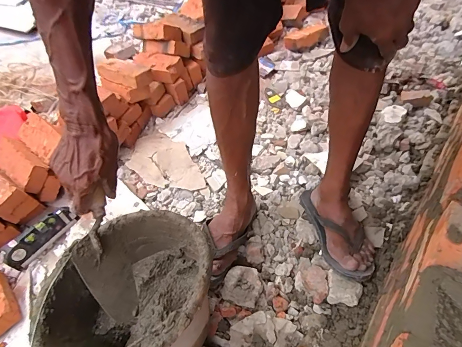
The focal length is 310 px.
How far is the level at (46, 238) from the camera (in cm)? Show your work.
Edge pixels: (6, 265), (69, 209)
Physical span ≈ 20.5 cm
Span in the image = √((69 - 6)² + (265 - 209)²) = 84 px
Depth = focal length · physical span / span in the image = 310 · 20.5 / 84 = 75.7 cm
